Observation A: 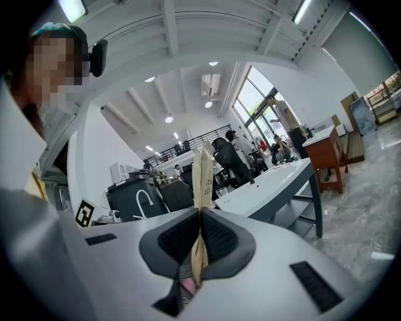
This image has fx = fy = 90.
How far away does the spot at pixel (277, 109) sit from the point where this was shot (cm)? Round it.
around 140 cm
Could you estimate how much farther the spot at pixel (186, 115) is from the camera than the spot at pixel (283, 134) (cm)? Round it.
around 282 cm
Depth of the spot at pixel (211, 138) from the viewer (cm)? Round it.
around 648 cm
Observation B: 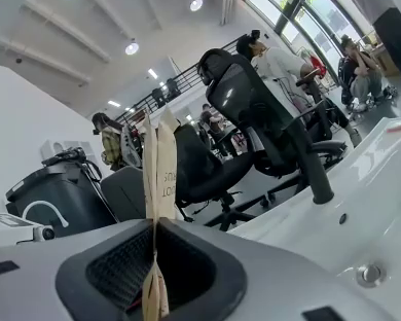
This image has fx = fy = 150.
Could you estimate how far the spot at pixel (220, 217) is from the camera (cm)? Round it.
around 117 cm
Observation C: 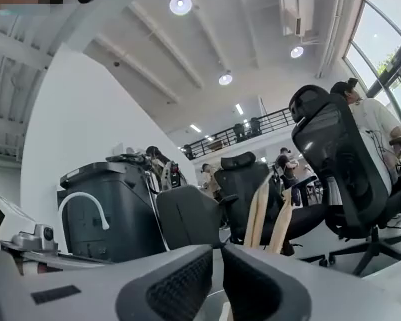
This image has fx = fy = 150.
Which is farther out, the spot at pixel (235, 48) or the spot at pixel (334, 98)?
the spot at pixel (235, 48)
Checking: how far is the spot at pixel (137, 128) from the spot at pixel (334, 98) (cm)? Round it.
around 316 cm
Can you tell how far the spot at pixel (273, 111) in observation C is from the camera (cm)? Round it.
around 566 cm
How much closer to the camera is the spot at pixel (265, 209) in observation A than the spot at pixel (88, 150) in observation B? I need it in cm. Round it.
206 cm
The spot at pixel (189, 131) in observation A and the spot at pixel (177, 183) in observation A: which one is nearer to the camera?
the spot at pixel (177, 183) in observation A
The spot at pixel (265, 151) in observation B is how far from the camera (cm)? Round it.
around 93 cm
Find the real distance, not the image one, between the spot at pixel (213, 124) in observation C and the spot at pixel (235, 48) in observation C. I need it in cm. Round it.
around 315 cm
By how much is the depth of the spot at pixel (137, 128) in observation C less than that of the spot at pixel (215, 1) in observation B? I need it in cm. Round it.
119 cm
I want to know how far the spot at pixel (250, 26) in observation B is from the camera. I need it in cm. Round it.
around 449 cm
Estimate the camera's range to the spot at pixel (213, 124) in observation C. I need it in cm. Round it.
around 658 cm
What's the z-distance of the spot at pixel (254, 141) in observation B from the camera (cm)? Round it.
around 96 cm
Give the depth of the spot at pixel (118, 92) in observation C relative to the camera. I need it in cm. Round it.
around 279 cm
